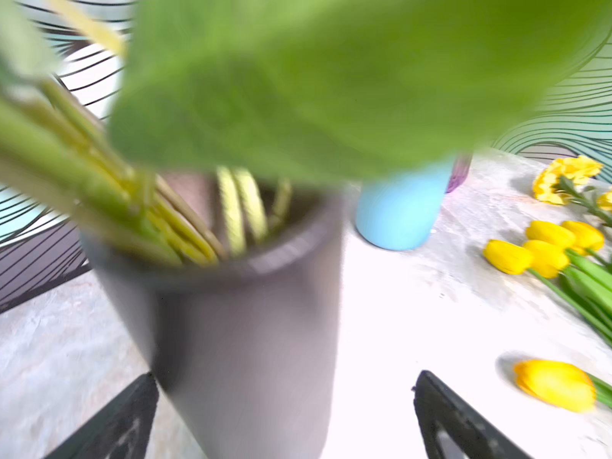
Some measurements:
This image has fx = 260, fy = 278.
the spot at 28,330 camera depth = 256 millimeters.
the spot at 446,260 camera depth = 342 millimeters.
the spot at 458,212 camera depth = 411 millimeters.
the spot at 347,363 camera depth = 245 millimeters.
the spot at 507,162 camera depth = 518 millimeters.
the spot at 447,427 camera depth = 78 millimeters.
